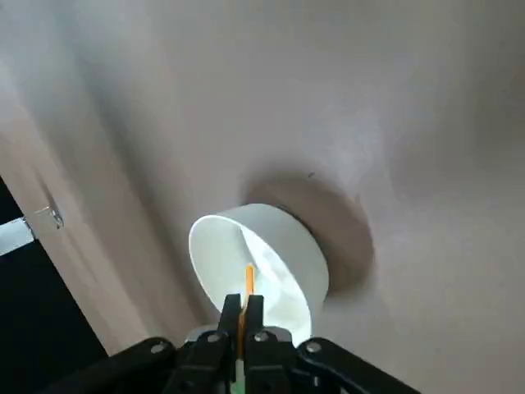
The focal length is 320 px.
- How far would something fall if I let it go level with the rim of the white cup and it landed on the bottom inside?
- Roughly 0.04 m.
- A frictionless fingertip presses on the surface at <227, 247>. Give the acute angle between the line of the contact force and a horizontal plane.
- Roughly 31 degrees.
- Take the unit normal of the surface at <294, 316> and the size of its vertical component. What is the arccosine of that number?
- Roughly 49 degrees.
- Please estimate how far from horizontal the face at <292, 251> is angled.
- Roughly 78 degrees.
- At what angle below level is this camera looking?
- Roughly 41 degrees.
